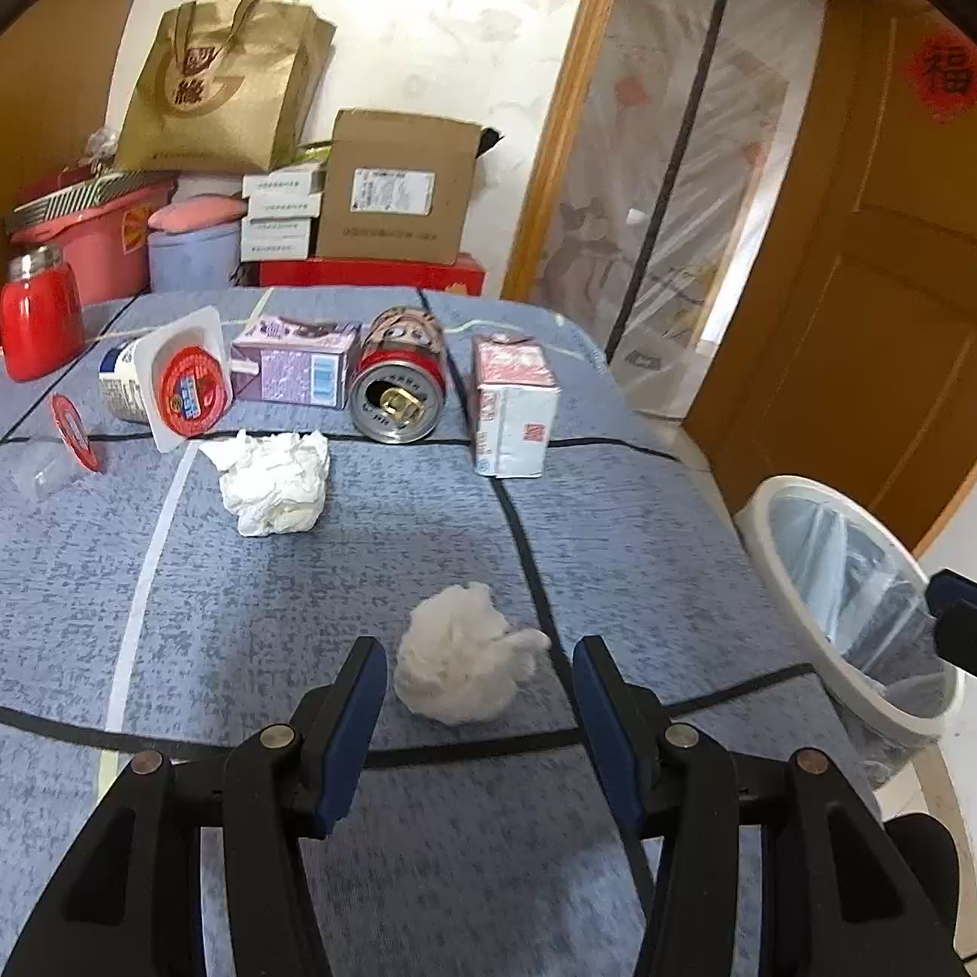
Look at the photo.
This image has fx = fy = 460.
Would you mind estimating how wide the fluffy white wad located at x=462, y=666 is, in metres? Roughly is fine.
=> roughly 0.04 metres
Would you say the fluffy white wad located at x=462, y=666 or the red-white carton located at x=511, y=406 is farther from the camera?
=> It's the red-white carton.
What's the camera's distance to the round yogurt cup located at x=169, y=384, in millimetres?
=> Its depth is about 180 millimetres.
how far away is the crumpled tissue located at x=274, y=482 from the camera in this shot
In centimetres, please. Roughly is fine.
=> Close to 16 centimetres.
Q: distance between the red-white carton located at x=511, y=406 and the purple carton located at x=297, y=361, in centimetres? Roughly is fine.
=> Close to 12 centimetres.
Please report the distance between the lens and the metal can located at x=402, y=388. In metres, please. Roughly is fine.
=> About 0.22 metres from the camera.
